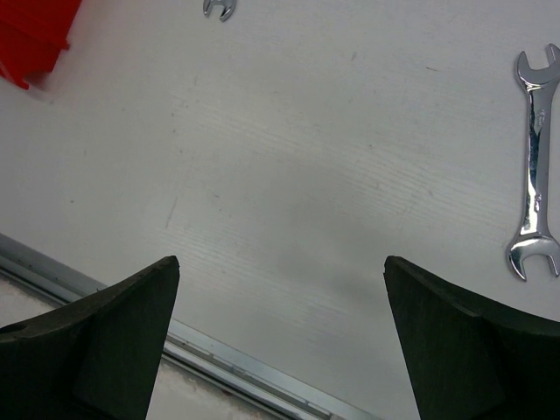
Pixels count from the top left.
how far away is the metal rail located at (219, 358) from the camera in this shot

29.6 cm.

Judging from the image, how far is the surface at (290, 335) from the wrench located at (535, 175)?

22.2 cm.

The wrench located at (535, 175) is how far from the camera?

24.7 cm.

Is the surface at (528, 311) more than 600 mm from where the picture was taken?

No.

